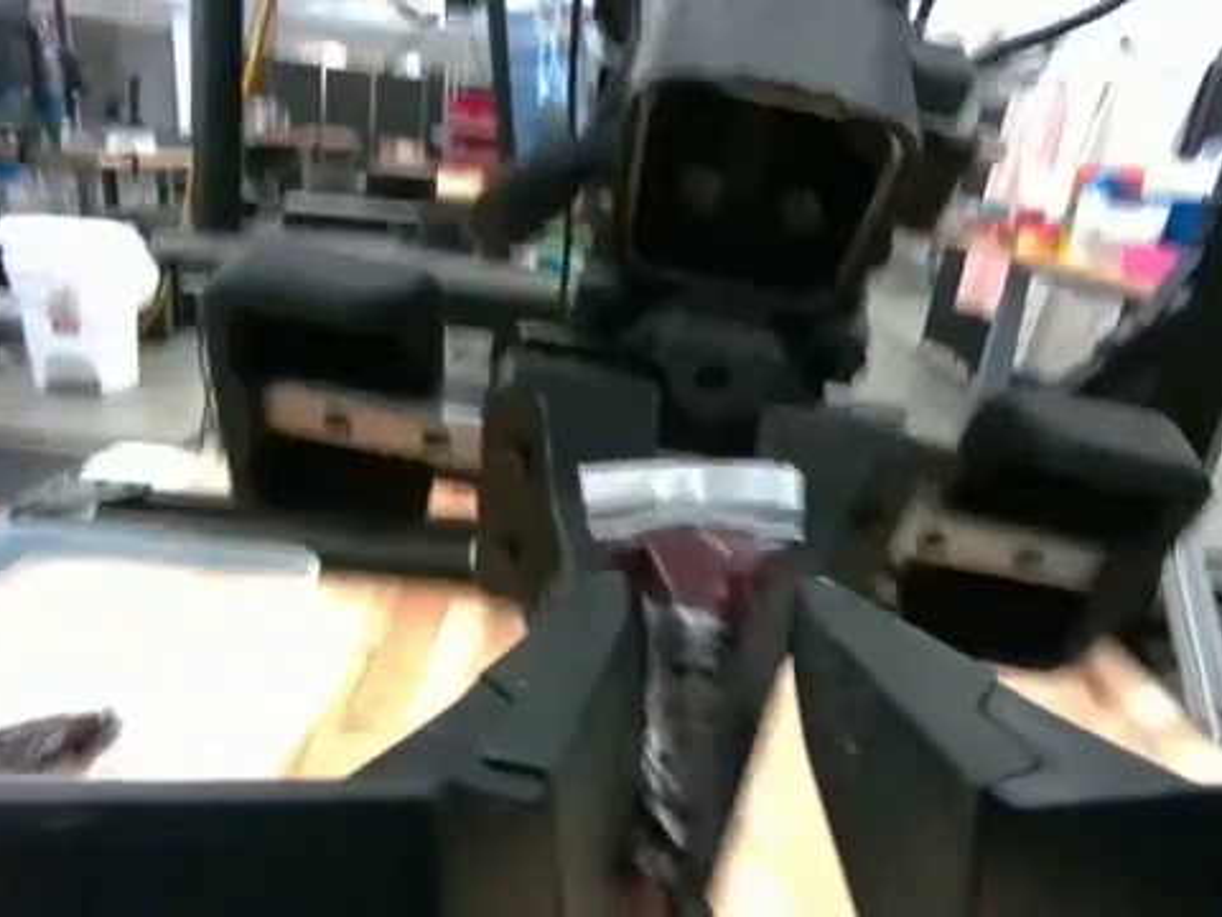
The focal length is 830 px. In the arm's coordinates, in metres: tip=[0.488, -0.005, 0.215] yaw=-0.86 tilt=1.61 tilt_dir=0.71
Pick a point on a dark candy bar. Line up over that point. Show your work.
Dark candy bar: at (691, 612)
Where the gripper would land: (714, 610)
Gap right in the image ~ -0.003 m
Gap up in the image ~ 0.001 m
Image right, in the arm's axes = (cos(yaw), sin(yaw)) = (cos(-0.86), sin(-0.86)) = (0.652, -0.758)
Image up, in the arm's axes = (-sin(yaw), cos(yaw)) = (0.758, 0.652)
Move = gap right * image right + gap up * image up = -0.003 * (0.652, -0.758) + 0.001 * (0.758, 0.652) = (-0.001, 0.003) m
New position = tip + move = (0.488, -0.005) + (-0.001, 0.003) = (0.487, -0.002) m
Length of the move = sqrt((-0.001)**2 + 0.003**2) = 0.003 m
Lined up before the move (within 0.02 m)? 0.003 < 0.02, so yes
